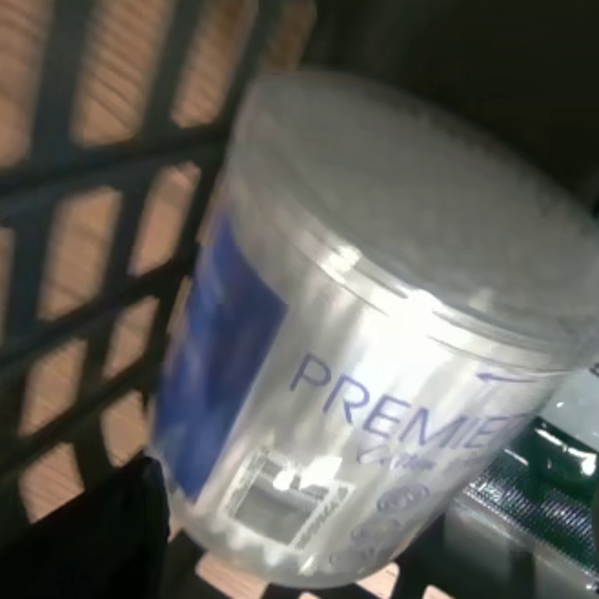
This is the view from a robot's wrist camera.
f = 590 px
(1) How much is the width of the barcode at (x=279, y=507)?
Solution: 1.3 cm
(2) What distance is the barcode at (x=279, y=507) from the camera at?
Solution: 10.9 cm
